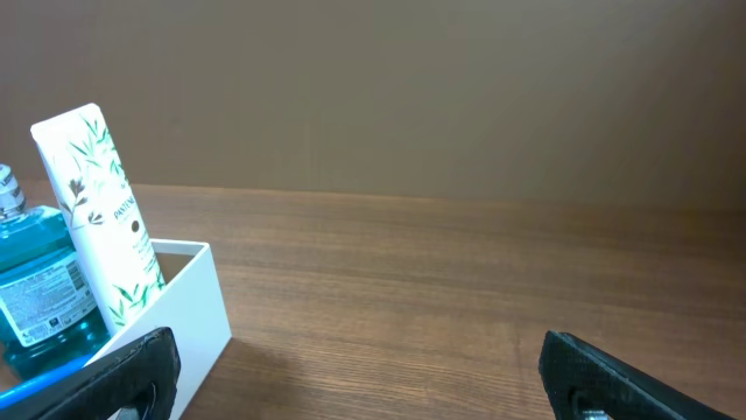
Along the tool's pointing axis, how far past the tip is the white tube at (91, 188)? The white tube is 6.0 inches ahead.
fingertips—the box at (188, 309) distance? The box is 9.3 inches away.
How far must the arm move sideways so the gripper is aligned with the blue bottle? Should be 9.7 inches to the left.
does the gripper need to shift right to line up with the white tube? no
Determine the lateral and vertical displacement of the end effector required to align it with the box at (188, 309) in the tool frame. Move the gripper 5.4 inches to the left and 4.5 inches down.
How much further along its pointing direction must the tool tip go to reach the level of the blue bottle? About 6.0 inches, forward only.
